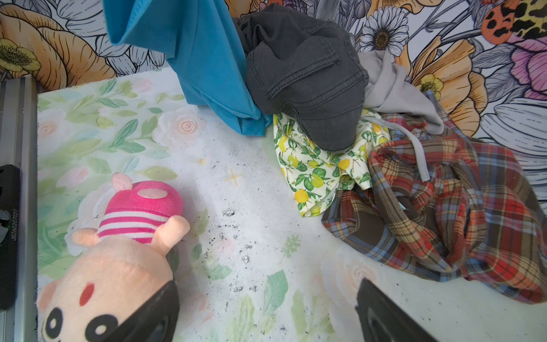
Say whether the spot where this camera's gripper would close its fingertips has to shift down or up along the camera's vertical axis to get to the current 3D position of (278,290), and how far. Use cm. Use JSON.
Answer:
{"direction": "down", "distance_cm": 8.7}

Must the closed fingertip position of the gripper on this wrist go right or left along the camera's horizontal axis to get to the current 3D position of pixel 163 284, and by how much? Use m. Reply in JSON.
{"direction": "left", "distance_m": 0.107}

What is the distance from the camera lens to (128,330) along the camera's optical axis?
64 millimetres

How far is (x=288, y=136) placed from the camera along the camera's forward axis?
1.156 feet

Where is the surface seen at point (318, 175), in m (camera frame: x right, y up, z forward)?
(0.087, 0.008, 0.329)

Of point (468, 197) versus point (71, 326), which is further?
point (468, 197)

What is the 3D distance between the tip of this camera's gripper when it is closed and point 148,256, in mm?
166

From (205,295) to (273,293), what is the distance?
3.51 inches

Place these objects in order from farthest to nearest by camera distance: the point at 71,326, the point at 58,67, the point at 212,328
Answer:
the point at 58,67
the point at 212,328
the point at 71,326

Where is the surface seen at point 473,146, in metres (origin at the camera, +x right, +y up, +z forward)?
(0.397, 0.062, 0.369)

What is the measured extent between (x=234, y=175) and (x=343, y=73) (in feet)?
0.71

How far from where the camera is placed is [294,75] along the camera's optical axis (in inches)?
9.74

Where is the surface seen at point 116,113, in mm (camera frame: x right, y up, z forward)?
(-289, 121, 365)

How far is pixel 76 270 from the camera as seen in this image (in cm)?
17.7

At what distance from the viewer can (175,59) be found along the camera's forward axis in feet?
0.85

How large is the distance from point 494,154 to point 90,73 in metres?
0.83

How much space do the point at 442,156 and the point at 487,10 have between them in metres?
0.29

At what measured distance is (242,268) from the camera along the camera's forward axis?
0.27 metres

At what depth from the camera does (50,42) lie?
36.3 cm

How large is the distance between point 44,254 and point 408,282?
0.50 meters

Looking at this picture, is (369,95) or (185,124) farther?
(185,124)

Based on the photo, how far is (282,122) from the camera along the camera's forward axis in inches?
13.75

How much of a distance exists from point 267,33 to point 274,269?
1.200ft

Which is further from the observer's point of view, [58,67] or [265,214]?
[58,67]

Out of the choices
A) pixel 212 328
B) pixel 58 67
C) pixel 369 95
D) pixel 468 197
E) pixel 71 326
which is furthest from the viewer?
pixel 58 67

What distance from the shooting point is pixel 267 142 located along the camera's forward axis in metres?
0.37

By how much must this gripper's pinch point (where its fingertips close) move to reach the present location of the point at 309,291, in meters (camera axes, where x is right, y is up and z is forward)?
(0.058, -0.090, 0.166)
